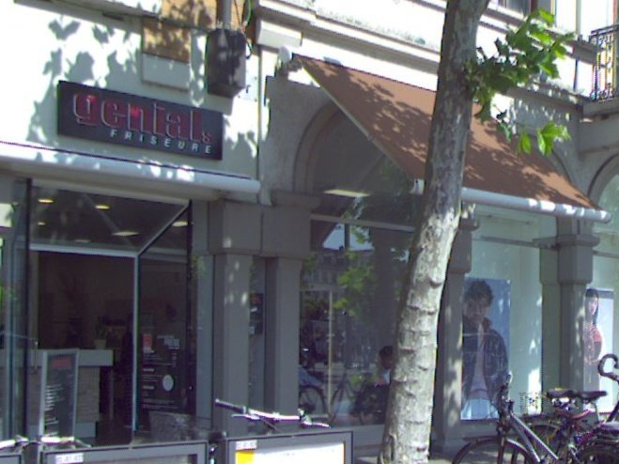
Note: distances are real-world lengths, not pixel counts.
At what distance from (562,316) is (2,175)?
25.8 ft

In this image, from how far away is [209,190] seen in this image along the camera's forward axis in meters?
9.21

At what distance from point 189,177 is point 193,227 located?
41.2 inches

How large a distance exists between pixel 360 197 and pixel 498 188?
3564mm

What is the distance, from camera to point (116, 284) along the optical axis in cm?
1823

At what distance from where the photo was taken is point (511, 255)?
13297 mm

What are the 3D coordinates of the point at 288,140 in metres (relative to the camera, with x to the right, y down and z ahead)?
(-0.20, -0.89, 9.79)

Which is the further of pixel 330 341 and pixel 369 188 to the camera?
pixel 330 341

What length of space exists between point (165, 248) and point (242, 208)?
1179 millimetres

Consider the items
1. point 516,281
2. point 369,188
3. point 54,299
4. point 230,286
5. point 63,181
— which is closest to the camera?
point 63,181

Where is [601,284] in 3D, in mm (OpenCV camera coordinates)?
(4644, 785, 14575)

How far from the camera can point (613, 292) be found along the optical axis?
47.1 feet

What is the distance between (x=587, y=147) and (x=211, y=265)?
6.00 metres

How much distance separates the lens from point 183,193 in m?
9.04

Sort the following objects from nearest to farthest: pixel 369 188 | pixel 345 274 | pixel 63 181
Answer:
pixel 63 181 → pixel 369 188 → pixel 345 274

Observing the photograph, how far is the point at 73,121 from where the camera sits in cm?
833

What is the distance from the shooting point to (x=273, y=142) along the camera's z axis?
9.65 m

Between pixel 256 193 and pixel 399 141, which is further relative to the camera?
pixel 256 193

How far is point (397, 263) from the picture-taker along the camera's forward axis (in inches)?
461

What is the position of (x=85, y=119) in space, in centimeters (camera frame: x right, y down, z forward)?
(-194, -92, 840)

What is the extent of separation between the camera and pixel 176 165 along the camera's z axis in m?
8.69

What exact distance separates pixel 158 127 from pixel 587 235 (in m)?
6.50

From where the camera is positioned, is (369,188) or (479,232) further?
(479,232)
